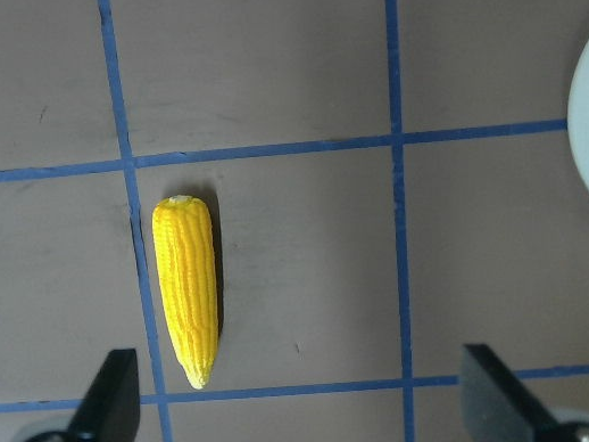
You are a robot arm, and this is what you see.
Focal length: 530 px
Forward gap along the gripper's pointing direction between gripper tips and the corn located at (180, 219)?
10.8 inches
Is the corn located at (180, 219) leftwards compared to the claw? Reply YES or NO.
YES
